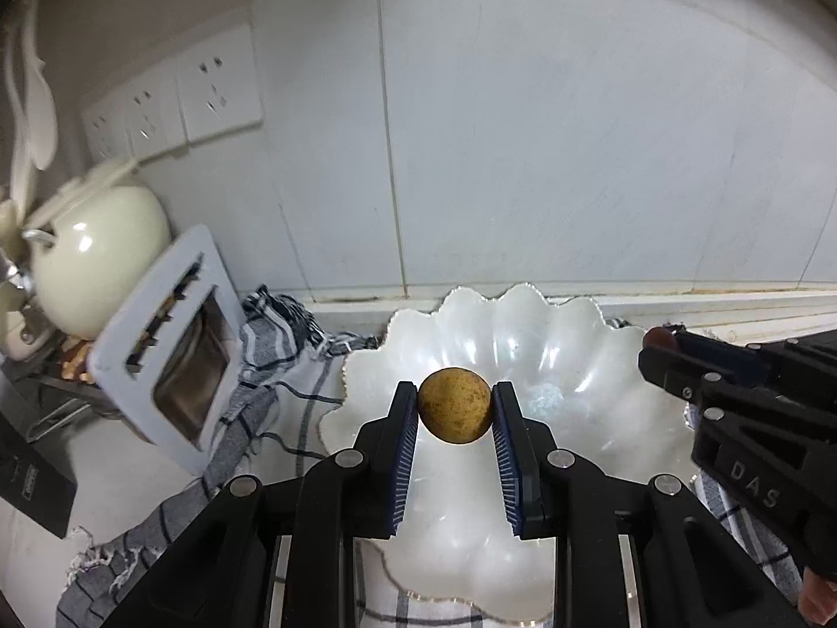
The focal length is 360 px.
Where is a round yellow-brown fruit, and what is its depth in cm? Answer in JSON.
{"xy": [453, 394], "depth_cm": 11.0}
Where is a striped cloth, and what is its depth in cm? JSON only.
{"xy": [291, 371], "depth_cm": 32.7}
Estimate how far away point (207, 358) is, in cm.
29.8
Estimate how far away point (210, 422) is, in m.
0.266
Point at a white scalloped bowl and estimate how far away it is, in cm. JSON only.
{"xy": [572, 368], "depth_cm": 32.5}
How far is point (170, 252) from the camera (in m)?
0.225
